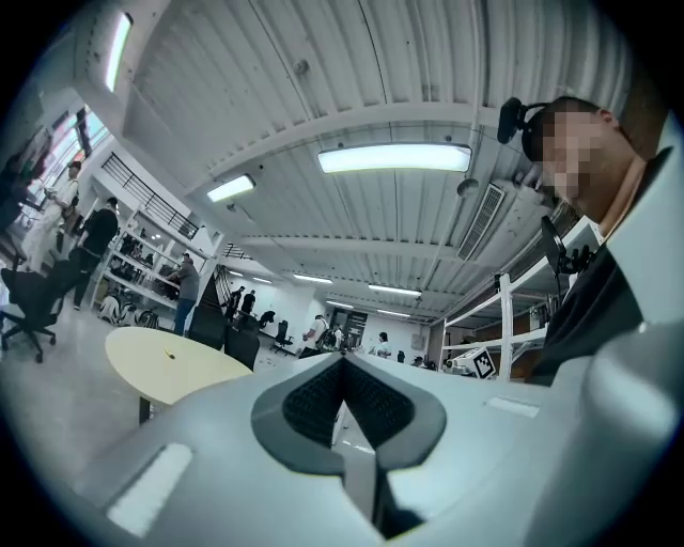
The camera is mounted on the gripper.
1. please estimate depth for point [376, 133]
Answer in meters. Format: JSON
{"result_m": 1.19}
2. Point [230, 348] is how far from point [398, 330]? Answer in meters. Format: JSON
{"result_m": 5.06}
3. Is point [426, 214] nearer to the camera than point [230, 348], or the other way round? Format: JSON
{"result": "point [230, 348]"}
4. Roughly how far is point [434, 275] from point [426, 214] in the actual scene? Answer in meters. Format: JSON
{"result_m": 1.83}
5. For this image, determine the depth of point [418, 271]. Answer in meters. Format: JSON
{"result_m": 3.30}
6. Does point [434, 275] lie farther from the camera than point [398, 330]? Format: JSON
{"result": false}
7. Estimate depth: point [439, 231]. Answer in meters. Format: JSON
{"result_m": 2.09}
